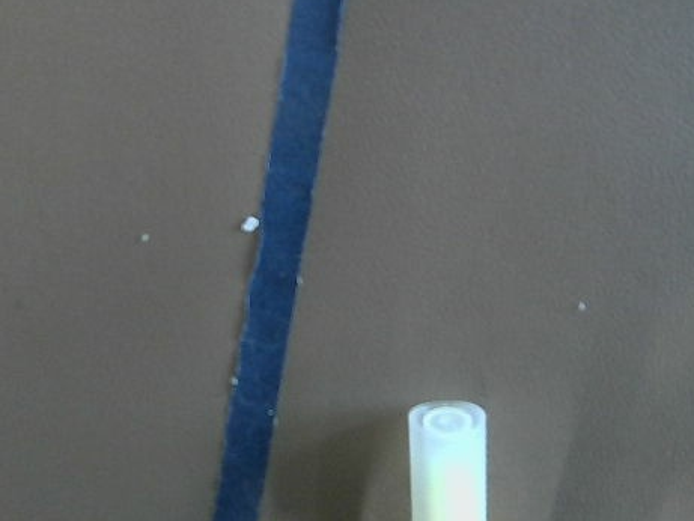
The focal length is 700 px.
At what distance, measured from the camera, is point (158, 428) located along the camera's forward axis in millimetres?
156

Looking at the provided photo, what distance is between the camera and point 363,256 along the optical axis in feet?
0.47

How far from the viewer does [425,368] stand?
5.84 inches

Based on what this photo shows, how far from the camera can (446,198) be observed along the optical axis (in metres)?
0.14

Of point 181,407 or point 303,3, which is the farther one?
point 181,407

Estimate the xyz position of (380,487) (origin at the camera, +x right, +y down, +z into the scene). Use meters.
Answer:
(0.007, 0.051, 0.156)

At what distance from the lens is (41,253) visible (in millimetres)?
147

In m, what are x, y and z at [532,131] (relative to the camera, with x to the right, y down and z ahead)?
(0.036, -0.025, 0.135)

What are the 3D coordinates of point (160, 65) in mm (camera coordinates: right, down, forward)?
(-36, -38, 136)

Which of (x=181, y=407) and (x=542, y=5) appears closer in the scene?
(x=542, y=5)

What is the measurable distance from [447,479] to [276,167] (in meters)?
0.07

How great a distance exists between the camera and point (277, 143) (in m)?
0.14

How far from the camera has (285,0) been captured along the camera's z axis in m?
0.13

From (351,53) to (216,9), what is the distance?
0.088 ft

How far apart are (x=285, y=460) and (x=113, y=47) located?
9.3 cm

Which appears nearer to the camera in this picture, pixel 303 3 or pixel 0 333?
pixel 303 3

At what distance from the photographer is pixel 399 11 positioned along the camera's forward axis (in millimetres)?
131

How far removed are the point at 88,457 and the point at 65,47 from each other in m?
0.09

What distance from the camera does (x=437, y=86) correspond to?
134 millimetres

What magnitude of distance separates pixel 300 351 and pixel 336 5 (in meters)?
0.07

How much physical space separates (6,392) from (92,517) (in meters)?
0.04
